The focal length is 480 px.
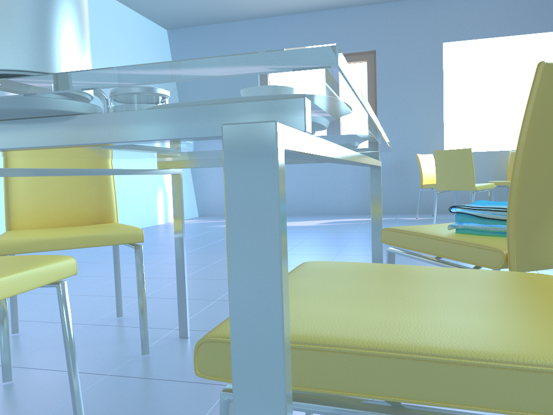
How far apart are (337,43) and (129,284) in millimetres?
4410

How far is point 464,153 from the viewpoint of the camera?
413cm

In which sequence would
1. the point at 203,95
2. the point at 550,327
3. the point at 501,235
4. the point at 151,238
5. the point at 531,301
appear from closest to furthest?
1. the point at 203,95
2. the point at 550,327
3. the point at 531,301
4. the point at 501,235
5. the point at 151,238

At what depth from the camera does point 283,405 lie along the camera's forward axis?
267mm

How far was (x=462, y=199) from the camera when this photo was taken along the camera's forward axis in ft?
18.3

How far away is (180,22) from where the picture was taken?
6090 millimetres

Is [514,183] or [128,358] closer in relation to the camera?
[514,183]

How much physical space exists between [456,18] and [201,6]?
293 centimetres

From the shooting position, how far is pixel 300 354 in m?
0.41

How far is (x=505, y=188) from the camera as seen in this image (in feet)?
17.9

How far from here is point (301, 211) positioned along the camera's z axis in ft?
20.0

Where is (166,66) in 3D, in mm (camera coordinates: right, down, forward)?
(-62, -79, 269)

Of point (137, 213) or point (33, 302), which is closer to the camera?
point (33, 302)

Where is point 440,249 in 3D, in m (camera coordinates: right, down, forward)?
(0.36, 0.09, 1.04)

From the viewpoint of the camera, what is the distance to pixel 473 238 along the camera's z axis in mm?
1008

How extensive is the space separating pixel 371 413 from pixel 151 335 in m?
1.33

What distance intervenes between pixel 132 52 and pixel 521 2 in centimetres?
436

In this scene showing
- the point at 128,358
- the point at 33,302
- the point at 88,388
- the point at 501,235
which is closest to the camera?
the point at 501,235

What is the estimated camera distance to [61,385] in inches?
48.9

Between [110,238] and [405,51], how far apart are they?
5.08 m

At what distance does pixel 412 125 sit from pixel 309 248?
2966 mm

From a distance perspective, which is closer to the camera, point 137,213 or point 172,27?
point 137,213

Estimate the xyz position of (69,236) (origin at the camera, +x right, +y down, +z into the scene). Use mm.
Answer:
(-569, 80, 1318)
